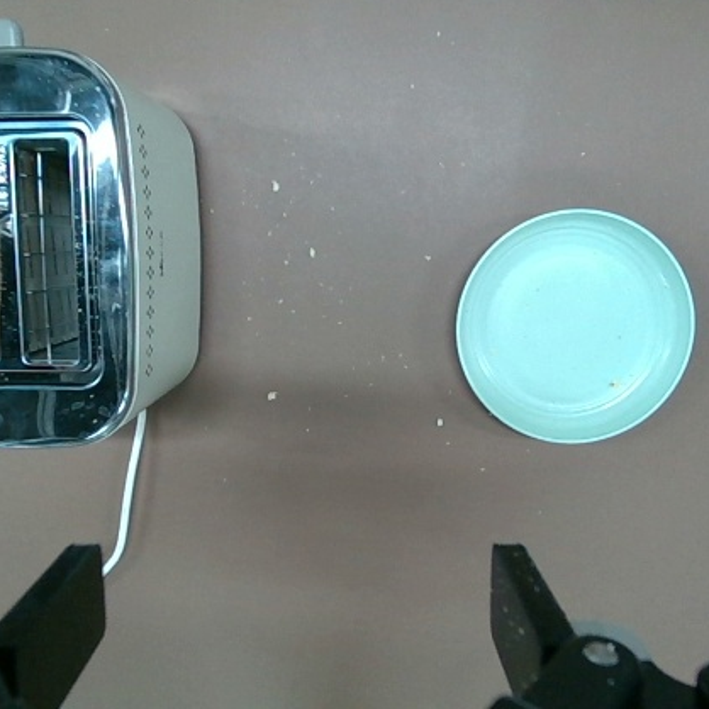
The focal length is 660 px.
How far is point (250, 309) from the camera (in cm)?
58.1
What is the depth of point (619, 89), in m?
0.546
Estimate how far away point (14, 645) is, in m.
0.113
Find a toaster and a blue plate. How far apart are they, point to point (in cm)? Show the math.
Toaster: pixel (85, 161), depth ≈ 39.1 cm
Blue plate: pixel (575, 314), depth ≈ 56.3 cm
Offset across the image ≈ 36.6 cm
Depth offset = 56.3 − 39.1 = 17.2 cm
Total distance = √(offset across the image² + depth offset²) = √(36.6² + 17.2²) = 40.4 cm
